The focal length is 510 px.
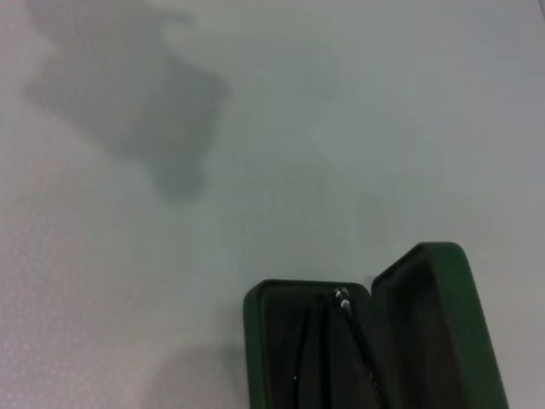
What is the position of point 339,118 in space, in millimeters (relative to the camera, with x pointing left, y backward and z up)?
(-42, -352, 59)

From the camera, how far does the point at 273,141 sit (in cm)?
31.5

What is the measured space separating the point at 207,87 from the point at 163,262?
0.114 m

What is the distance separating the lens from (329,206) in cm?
31.2

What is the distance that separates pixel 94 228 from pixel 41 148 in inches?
1.83

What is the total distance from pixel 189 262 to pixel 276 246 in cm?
5.1

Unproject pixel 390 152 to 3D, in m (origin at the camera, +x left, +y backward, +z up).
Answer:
(-0.078, -0.358, 0.037)

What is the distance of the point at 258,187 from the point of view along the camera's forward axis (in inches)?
11.61

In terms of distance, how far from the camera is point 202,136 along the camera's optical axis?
29.1cm

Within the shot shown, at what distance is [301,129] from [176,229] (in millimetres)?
114

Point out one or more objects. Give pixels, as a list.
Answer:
- black glasses (356, 329)

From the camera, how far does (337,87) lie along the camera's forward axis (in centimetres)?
36.5

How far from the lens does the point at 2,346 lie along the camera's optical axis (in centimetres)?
20.9

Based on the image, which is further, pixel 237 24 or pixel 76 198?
pixel 237 24

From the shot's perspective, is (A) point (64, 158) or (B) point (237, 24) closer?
(A) point (64, 158)

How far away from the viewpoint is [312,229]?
29.9 cm

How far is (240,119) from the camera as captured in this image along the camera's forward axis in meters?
0.309
